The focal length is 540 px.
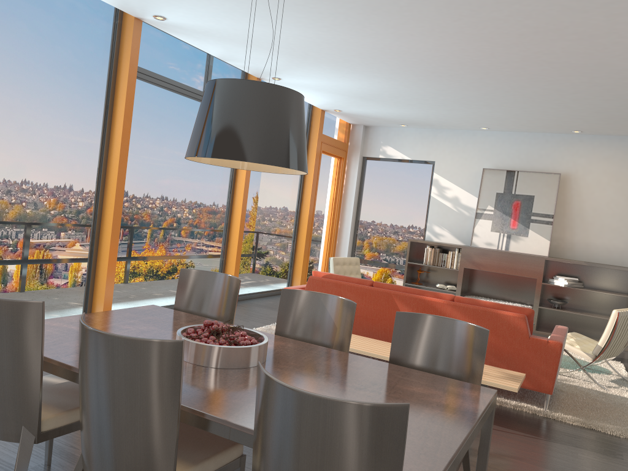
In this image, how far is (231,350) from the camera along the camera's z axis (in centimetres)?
236

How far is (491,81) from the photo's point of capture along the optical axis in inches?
244

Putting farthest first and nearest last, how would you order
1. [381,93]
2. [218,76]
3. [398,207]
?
[398,207] > [381,93] > [218,76]

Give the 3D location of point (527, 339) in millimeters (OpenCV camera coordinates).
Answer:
(1733, 881, 4410)

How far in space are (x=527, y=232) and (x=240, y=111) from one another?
7.42 m

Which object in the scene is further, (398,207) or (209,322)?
(398,207)

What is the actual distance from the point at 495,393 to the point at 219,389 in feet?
4.11

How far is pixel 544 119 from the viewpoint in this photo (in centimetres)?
784

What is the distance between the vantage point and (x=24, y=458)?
6.96ft

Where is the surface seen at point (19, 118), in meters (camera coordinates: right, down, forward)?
(-2.55, -0.97, 4.71)

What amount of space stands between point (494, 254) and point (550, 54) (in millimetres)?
4043

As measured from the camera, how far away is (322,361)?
2653 mm

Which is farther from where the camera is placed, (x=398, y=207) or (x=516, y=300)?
(x=398, y=207)

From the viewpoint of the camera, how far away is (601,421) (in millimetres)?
4379

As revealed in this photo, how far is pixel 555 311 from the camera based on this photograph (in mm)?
8586

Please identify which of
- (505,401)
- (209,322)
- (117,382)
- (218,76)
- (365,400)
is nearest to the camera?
(117,382)

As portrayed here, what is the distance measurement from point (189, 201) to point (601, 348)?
486 centimetres

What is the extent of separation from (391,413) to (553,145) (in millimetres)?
8472

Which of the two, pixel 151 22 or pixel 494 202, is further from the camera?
pixel 494 202

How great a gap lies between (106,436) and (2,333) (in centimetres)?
63

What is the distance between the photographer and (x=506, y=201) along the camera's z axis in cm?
890

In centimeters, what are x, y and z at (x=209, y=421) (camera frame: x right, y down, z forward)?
(-36, 65, 186)

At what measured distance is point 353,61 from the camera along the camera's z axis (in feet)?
19.9
